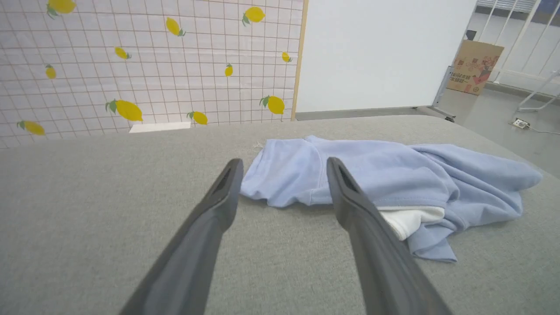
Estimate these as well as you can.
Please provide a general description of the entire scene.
A dark two-fingered gripper extends over a grey surface on which light blue fabric lies crumpled, with a piece of white material showing beneath it. Behind the surface stand a white grid-patterned panel decorated with yellow lemons and a plain white panel. A brown cardboard box is visible in the background on the right.
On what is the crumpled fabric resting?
On a grey surface
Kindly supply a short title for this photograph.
Robot Gripper Before Crumpled Blue Fabric
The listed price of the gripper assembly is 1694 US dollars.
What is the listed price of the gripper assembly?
The listed price of the gripper assembly is 1694 US dollars.
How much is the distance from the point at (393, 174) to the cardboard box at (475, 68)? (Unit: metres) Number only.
2.843
